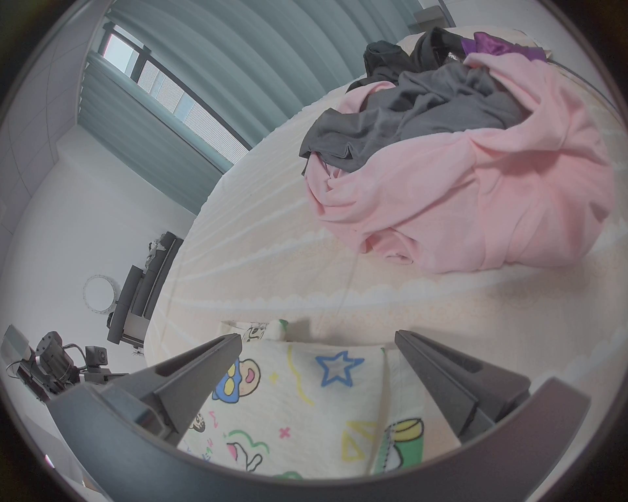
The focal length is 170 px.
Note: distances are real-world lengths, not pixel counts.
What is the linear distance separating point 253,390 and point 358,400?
70 millimetres

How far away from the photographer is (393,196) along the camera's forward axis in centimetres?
10.1

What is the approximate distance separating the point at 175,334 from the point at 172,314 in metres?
0.12

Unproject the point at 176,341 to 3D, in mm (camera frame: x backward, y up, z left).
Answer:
(-312, -217, 331)

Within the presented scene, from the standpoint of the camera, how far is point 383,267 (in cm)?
13.0

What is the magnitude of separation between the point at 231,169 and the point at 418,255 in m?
1.47

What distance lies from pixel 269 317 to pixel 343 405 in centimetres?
12.7

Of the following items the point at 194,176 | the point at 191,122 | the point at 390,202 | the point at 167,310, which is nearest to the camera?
the point at 390,202

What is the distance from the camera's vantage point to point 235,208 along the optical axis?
0.47 m

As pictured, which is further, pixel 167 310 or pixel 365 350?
pixel 167 310

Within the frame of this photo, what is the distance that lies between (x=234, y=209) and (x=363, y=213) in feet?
1.49

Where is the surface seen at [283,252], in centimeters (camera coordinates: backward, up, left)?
(-21.8, -0.1, 3.9)

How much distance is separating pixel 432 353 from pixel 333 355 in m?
0.06

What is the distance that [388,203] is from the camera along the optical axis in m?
0.11

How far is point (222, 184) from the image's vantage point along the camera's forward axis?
3.305 feet

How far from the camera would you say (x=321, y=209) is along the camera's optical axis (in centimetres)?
18.6

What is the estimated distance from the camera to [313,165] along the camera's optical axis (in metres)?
0.23

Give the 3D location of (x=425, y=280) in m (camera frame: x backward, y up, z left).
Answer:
(-0.106, -0.021, -0.080)

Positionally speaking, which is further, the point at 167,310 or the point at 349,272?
the point at 167,310

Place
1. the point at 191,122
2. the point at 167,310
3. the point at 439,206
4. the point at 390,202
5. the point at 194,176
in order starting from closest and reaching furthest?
the point at 439,206, the point at 390,202, the point at 167,310, the point at 191,122, the point at 194,176

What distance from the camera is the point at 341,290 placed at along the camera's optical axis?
14.3 centimetres

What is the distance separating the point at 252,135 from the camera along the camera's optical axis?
1.28m

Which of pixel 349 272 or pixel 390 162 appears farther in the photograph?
pixel 349 272
